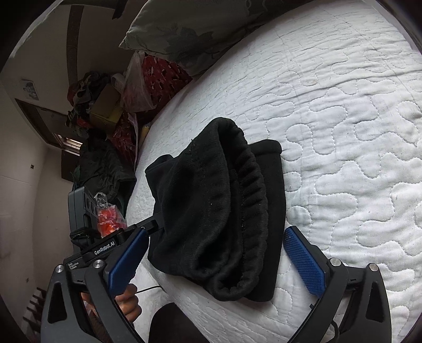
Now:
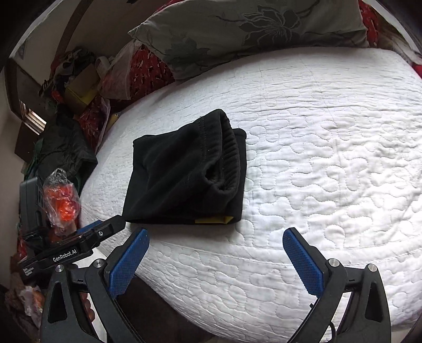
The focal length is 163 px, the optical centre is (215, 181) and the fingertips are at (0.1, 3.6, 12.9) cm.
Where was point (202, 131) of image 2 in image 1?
[197, 167]
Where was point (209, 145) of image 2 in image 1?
[210, 195]
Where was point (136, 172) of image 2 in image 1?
[156, 206]
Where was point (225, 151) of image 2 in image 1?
[245, 191]
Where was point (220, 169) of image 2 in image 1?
[237, 229]
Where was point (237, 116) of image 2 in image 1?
[263, 111]
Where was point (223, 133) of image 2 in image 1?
[235, 162]
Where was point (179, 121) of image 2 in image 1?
[196, 130]
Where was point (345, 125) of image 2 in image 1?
out of view
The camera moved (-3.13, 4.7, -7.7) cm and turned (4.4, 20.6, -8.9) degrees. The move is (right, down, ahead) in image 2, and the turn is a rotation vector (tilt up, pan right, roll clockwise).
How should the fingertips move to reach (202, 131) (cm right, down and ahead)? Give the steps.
In image 1: (197, 167)
Lens distortion: small
With the camera's turn undone = (197, 167) rotated by (-4.4, -20.6, 8.9) degrees = (135, 171)
Shift in x = 135 - 202 = -67 px
Pixels from centre = 135 - 215 = -80 px
Depth = (focal length · move right - pixels from centre · move ahead) / shift = (163 · (-3.13) - (-80) · (-7.7)) / (-67) = (-510.19 - 616) / (-67) = -1126.19 / (-67) = 16.8 cm
Right of the camera ≈ -1.4 cm
Down from the camera ≈ -5.4 cm
Offset = (right, down, depth) - fingertips = (-1.4, -5.4, 16.8) - (0.1, 3.6, 12.9) = (-1.5, -9.0, 3.9) cm
Is that point where the fingertips would close? no
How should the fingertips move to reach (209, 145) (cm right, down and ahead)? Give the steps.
In image 1: (210, 195)
Lens distortion: small
With the camera's turn undone = (210, 195) rotated by (-4.4, -20.6, 8.9) degrees = (144, 204)
Shift in x = 144 - 209 = -65 px
Pixels from centre = 144 - 215 = -71 px
Depth = (focal length · move right - pixels from centre · move ahead) / shift = (163 · (-3.13) - (-71) · (-7.7)) / (-65) = (-510.19 - 546.7) / (-65) = -1056.89 / (-65) = 16.3 cm
Right of the camera = (x - centre x) · depth / focal length = (209 - 215) · 16.3 / 163 = -0.6 cm
Down from the camera = (y - centre y) · depth / focal length = (145 - 181) · 16.3 / 163 = -3.6 cm
Offset = (right, down, depth) - fingertips = (-0.6, -3.6, 16.3) - (0.1, 3.6, 12.9) = (-0.7, -7.2, 3.4) cm
Is that point where the fingertips would close? no
